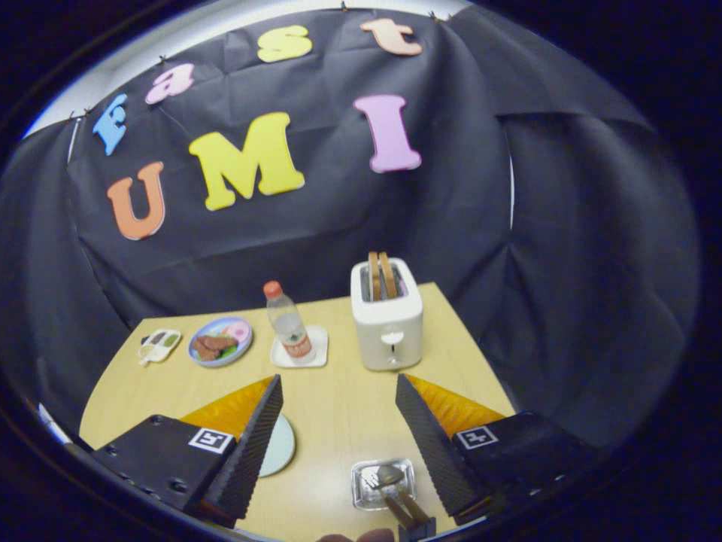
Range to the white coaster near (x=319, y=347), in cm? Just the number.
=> 53.8
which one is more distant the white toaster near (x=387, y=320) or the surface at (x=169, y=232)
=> surface at (x=169, y=232)
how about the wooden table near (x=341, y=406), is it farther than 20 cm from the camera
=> Yes
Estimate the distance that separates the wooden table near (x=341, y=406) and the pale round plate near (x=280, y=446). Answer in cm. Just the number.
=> 14.7
